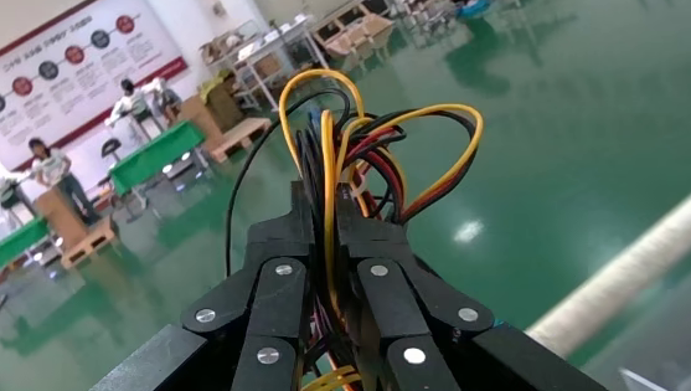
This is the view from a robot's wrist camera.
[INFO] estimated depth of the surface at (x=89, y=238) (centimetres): 561.4
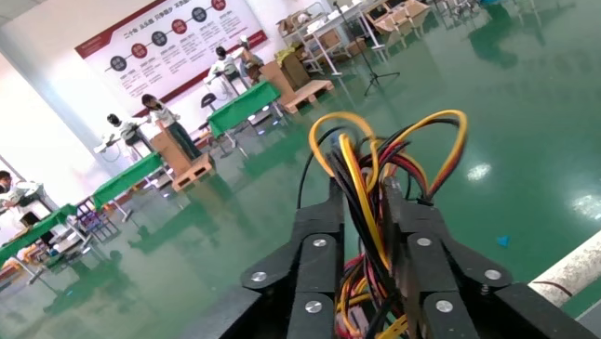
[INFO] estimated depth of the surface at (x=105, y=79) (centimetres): 756.4
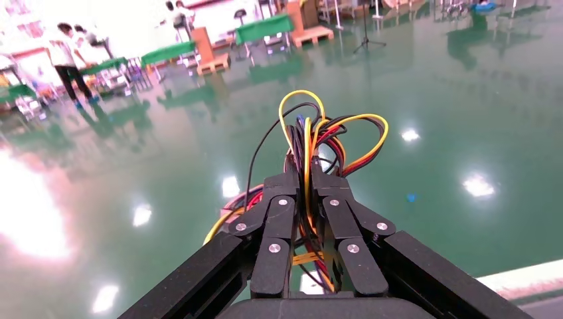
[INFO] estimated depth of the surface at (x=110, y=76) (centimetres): 637.5
